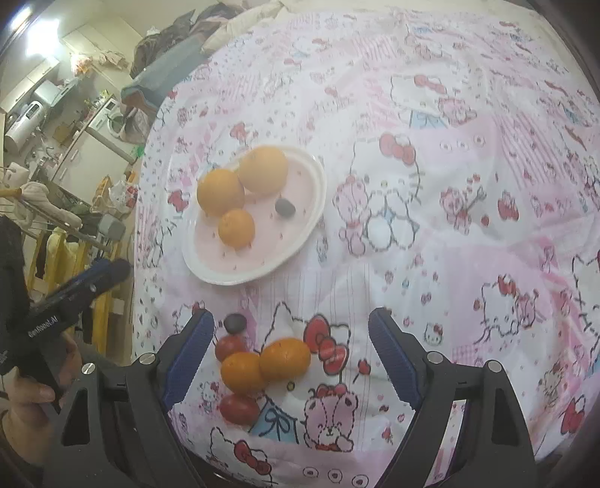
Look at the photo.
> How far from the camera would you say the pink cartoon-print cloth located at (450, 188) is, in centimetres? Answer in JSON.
{"value_cm": 18.1}
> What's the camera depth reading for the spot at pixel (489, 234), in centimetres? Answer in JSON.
{"value_cm": 15.6}
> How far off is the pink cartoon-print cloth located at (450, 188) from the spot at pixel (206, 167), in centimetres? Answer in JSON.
{"value_cm": 35.2}
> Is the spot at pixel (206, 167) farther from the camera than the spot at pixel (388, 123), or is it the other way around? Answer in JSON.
{"value": "spot at pixel (206, 167)"}
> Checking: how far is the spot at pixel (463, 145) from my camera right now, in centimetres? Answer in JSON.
{"value_cm": 18.1}
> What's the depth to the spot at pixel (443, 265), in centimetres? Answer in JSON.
{"value_cm": 16.2}
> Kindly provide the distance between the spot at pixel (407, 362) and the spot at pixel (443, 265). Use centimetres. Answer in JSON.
{"value_cm": 13.1}
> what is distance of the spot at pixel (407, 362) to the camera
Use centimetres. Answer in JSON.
{"value_cm": 6.7}
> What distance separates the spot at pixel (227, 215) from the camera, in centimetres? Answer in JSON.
{"value_cm": 25.4}
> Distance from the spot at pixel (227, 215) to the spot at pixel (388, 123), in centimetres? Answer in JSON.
{"value_cm": 22.0}
